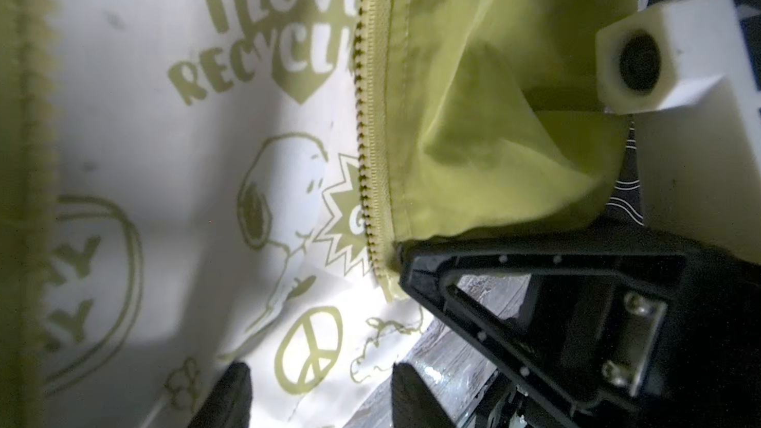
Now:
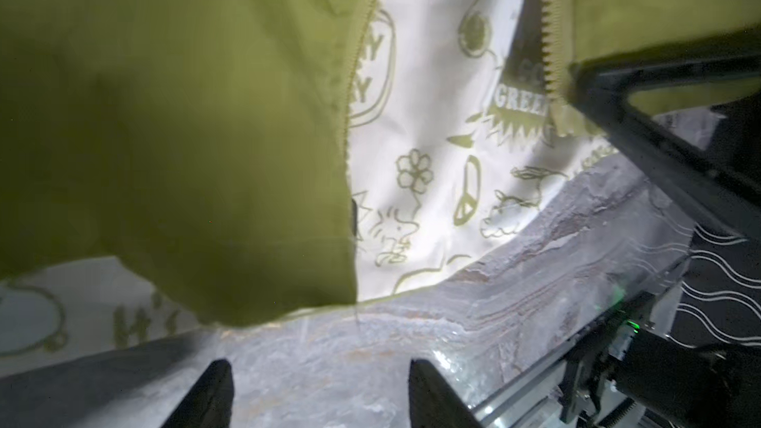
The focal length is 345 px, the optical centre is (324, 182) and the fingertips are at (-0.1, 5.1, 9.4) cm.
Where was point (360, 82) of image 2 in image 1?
[66, 316]
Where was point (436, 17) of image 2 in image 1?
[208, 173]
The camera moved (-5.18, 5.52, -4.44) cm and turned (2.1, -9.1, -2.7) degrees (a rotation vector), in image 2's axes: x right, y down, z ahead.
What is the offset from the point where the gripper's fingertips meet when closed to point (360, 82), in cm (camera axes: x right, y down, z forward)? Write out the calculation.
In image 1: (66, 316)
Lens distortion: small
With the camera's turn undone = (66, 316) rotated by (-2.1, 9.1, 2.7) degrees = (135, 307)
Disparity in x = 135 − 360 = -225 px
Pixels from centre = 135 − 324 = -189 px
Depth = (focal length × move right − pixels from centre × move ahead) / disparity = (345 × (-5.18) − (-189) × (-4.44)) / (-225) = (-1787.1 − 839.16) / (-225) = -2626.26 / (-225) = 11.7 cm
Right of the camera ≈ 1.2 cm
Down from the camera ≈ -3.1 cm
Offset = (right, down, depth) − fingertips = (1.2, -3.1, 11.7) − (-0.1, 5.1, 9.4) = (1.3, -8.2, 2.3) cm
Between the fingers? no
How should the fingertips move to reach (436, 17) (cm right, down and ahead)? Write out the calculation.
In image 1: (208, 173)
Lens distortion: small
With the camera's turn undone = (208, 173) rotated by (-2.1, 9.1, 2.7) degrees = (267, 182)
Disparity in x = 267 − 436 = -169 px
Pixels from centre = 267 − 324 = -57 px
Depth = (focal length × move right − pixels from centre × move ahead) / disparity = (345 × (-5.18) − (-57) × (-4.44)) / (-169) = (-1787.1 − 253.08) / (-169) = -2040.18 / (-169) = 12.1 cm
Right of the camera ≈ 3.9 cm
Down from the camera ≈ -5.4 cm
Offset = (right, down, depth) − fingertips = (3.9, -5.4, 12.1) − (-0.1, 5.1, 9.4) = (4.0, -10.5, 2.7) cm
Between the fingers? no
